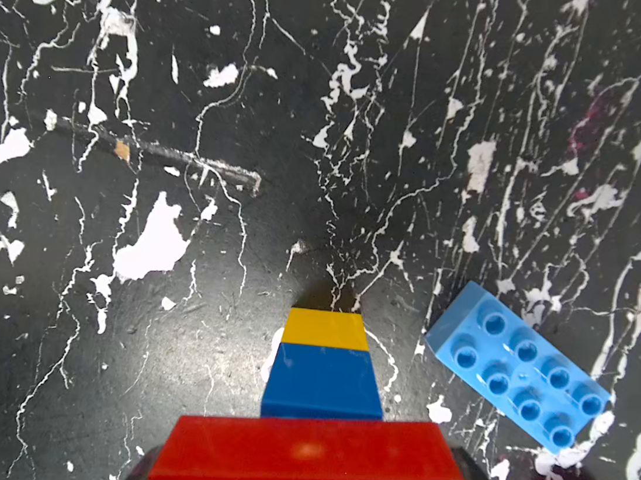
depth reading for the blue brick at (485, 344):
153 mm
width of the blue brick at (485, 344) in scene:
31 mm
